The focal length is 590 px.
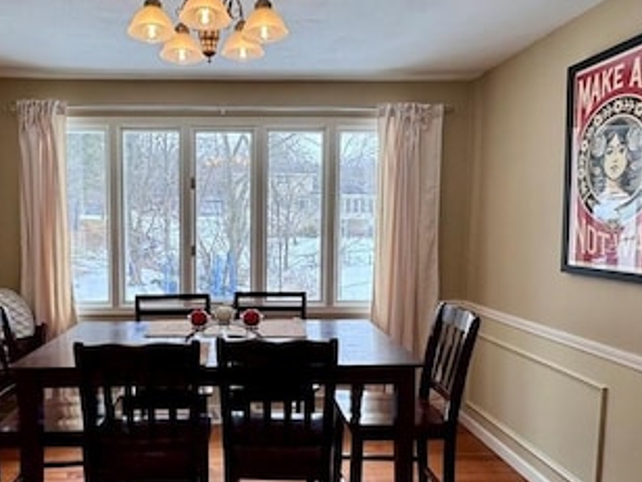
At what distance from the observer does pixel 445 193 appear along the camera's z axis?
423cm

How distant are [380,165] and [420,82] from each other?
622mm

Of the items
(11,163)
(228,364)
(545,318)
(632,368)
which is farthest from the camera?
(11,163)

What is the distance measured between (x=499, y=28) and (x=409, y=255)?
1516mm

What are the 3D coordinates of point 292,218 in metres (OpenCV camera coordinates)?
(-0.21, -0.15, 4.15)

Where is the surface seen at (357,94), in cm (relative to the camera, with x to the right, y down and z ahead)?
(22, -98, 415)

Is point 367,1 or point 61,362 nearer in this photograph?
point 61,362

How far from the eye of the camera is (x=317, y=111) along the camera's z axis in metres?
4.09

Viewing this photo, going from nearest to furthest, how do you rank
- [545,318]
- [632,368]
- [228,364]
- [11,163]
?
[228,364]
[632,368]
[545,318]
[11,163]

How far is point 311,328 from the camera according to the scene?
299 cm

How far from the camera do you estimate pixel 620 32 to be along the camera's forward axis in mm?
2710

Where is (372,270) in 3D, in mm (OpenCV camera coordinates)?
(337, 212, 4225)

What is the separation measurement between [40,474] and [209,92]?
2.72m

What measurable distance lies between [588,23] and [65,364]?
2.73 m

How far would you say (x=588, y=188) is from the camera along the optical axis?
280 cm

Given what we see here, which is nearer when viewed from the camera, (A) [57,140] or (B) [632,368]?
(B) [632,368]

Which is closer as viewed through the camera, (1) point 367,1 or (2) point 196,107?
(1) point 367,1

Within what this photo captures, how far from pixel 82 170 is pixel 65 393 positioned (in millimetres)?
1694

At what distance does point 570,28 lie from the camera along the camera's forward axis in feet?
10.1

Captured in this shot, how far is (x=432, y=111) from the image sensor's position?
4108 mm

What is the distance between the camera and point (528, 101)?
348 cm

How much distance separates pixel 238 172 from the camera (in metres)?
4.08

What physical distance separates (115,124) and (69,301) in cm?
124
